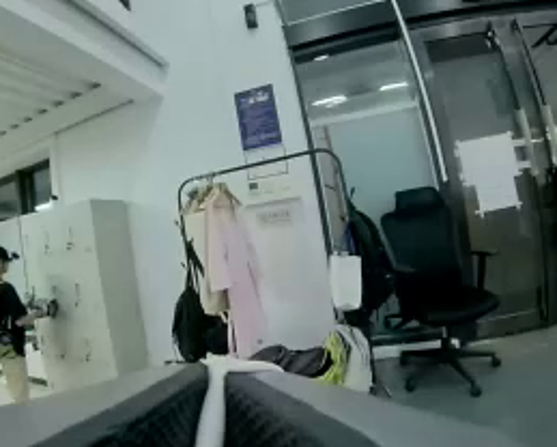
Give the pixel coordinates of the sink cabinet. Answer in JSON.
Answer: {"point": null}
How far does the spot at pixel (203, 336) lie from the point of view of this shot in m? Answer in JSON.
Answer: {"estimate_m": 2.02}
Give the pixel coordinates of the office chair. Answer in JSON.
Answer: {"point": [439, 274]}
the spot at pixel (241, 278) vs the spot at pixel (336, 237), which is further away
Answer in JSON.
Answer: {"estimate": "spot at pixel (336, 237)"}
